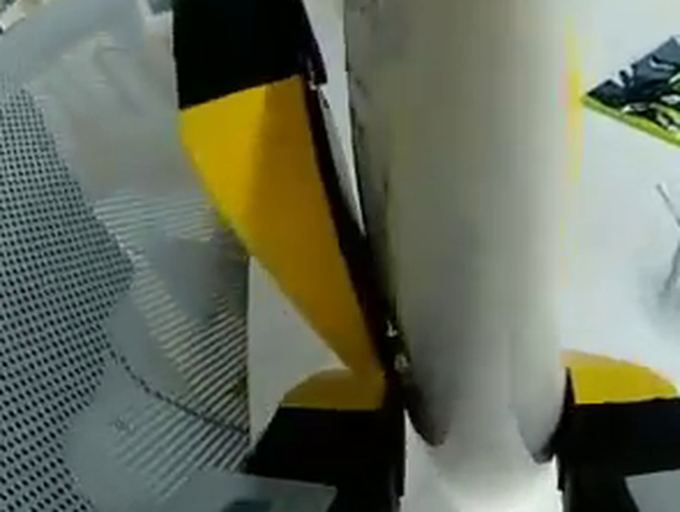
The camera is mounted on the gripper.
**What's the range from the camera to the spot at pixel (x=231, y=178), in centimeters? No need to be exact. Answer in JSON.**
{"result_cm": 7}

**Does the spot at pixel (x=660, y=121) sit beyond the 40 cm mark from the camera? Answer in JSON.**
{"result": false}

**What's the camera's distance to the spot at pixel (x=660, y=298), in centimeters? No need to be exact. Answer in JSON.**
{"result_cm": 18}

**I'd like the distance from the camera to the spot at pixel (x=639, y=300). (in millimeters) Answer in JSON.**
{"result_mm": 186}

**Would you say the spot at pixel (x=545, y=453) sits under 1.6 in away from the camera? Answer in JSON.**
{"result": false}

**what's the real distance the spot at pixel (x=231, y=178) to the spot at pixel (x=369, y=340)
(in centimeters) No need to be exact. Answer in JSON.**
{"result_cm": 3}

